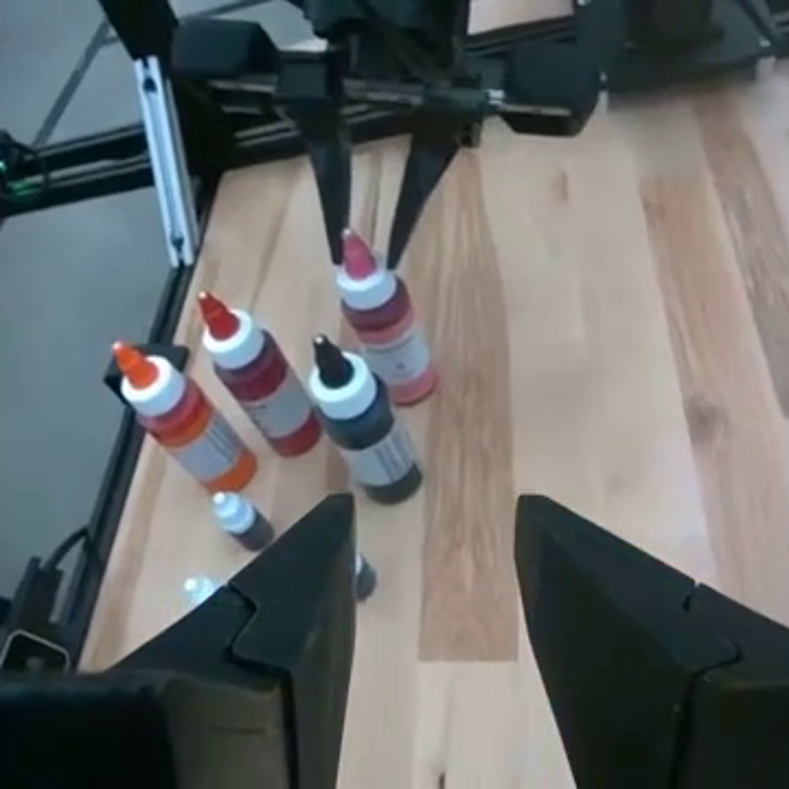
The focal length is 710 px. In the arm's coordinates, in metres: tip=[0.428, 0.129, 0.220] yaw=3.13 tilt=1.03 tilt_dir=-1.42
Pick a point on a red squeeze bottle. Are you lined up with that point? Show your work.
Red squeeze bottle: at (257, 375)
Where the gripper would land if lowered vertically: (542, 780)
Gap right in the image: about -0.110 m
Gap up in the image: about 0.176 m
Image right, in the arm's axes = (cos(yaw), sin(yaw)) = (cos(3.13), sin(3.13)) = (-1.000, 0.012)
Image up, in the arm's axes = (-sin(yaw), cos(yaw)) = (-0.012, -1.000)
Move = gap right * image right + gap up * image up = -0.110 * (-1.000, 0.012) + 0.176 * (-0.012, -1.000) = (0.108, -0.177) m
Goal = tip + move = (0.428, 0.129) + (0.108, -0.177) = (0.536, -0.048) m
Distance to move = sqrt(0.108^2 + (-0.177)^2) = 0.207 m
Lined up (within 0.02 m)? 0.207 >= 0.02, so no
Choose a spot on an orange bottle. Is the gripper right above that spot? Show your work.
Orange bottle: at (178, 415)
Where the gripper would land if lowered vertically: (542, 780)
Gap right in the image: about -0.150 m
Gap up in the image: about 0.157 m
Image right, in the arm's axes = (cos(yaw), sin(yaw)) = (cos(3.13), sin(3.13)) = (-1.000, 0.012)
Image up, in the arm's axes = (-sin(yaw), cos(yaw)) = (-0.012, -1.000)
Move = gap right * image right + gap up * image up = -0.150 * (-1.000, 0.012) + 0.157 * (-0.012, -1.000) = (0.148, -0.159) m
Goal = tip + move = (0.428, 0.129) + (0.148, -0.159) = (0.576, -0.030) m
Distance to move = sqrt(0.148^2 + (-0.159)^2) = 0.217 m
Lined up (within 0.02 m)? 0.217 >= 0.02, so no
